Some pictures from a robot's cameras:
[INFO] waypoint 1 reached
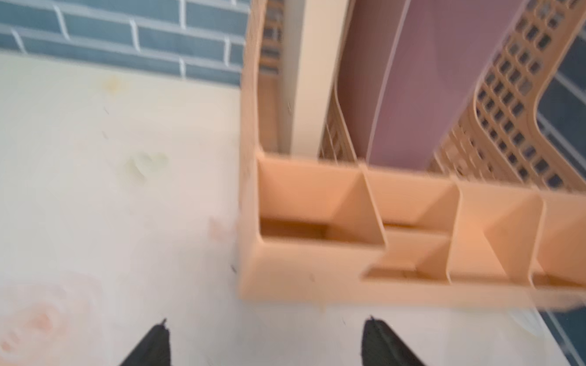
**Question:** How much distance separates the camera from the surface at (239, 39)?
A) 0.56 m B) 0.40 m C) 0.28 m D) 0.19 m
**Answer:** B

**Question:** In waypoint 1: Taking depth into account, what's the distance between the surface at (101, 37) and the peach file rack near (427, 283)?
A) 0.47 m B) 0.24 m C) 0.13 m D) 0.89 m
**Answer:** A

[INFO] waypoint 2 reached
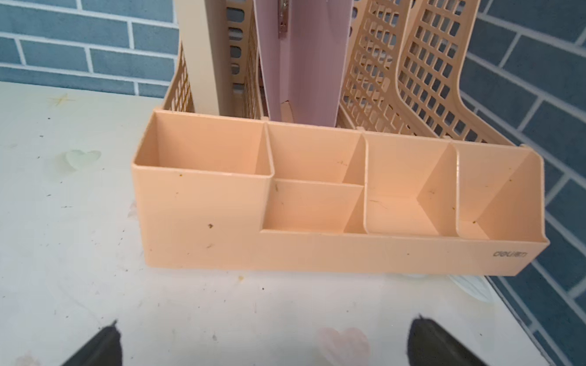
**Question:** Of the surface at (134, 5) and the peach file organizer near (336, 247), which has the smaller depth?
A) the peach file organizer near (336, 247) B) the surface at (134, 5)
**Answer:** A

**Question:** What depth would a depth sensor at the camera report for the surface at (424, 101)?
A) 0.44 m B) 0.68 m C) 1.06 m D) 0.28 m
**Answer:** A

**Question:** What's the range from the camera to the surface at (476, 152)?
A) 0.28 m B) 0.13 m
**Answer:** A

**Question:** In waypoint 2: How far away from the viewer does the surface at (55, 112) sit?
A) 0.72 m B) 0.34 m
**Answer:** B

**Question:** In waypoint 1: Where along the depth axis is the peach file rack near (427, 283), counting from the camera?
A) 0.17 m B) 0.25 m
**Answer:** B

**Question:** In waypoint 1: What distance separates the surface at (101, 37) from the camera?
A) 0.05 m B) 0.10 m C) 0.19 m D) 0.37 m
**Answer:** D

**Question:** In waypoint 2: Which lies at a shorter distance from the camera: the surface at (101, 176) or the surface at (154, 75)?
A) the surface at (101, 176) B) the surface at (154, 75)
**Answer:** A

